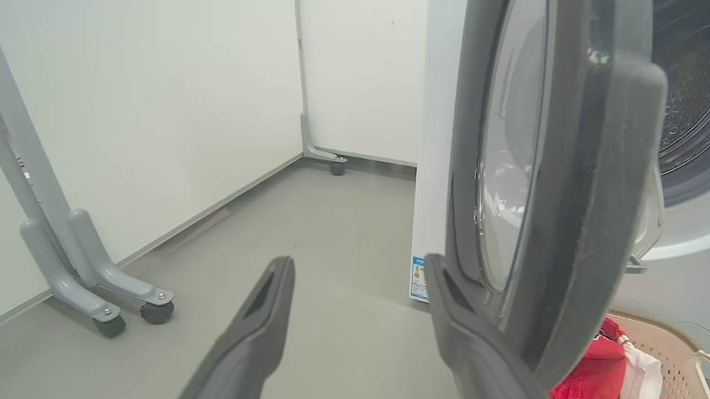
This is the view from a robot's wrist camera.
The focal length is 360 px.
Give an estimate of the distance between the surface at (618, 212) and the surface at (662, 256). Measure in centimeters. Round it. 57
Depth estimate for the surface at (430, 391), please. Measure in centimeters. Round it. 58
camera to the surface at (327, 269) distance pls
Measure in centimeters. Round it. 81
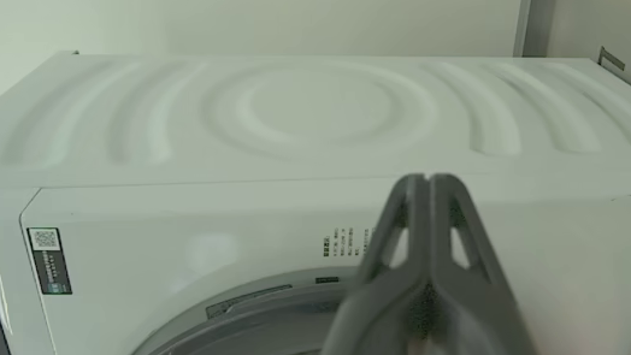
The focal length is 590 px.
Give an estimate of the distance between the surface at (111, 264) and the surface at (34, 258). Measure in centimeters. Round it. 6
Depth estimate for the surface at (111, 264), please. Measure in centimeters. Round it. 53
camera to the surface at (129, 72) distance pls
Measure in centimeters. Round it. 80
